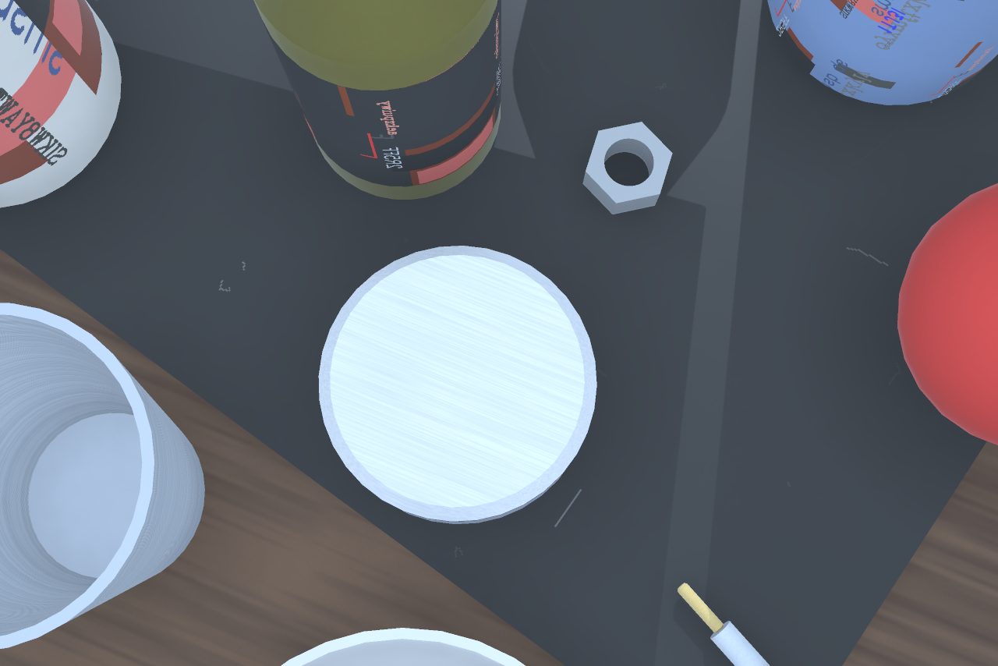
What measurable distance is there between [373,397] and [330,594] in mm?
72

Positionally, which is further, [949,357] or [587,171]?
[587,171]

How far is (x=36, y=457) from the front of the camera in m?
0.391

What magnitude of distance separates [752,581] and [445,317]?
5.15 inches

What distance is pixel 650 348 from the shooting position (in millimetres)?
402

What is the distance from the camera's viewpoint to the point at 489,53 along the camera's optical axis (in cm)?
33.6

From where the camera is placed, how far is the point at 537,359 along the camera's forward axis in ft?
1.200

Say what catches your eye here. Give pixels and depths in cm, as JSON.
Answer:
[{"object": "can", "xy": [458, 384], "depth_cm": 36.4}, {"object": "plug", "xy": [723, 632], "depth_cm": 37.7}]

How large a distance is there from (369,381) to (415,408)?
1.6 cm

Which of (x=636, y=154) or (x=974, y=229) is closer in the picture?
(x=974, y=229)

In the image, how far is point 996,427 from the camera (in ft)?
1.144

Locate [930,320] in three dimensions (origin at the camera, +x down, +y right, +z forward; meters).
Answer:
(-0.004, 0.125, 0.350)

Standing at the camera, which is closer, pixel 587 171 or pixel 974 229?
pixel 974 229

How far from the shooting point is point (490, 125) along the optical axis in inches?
15.47

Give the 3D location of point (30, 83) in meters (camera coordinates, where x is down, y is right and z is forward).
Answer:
(-0.072, -0.136, 0.349)

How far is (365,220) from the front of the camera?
16.14 inches

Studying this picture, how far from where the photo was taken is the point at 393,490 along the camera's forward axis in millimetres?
358

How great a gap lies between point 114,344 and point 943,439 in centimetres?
27.7
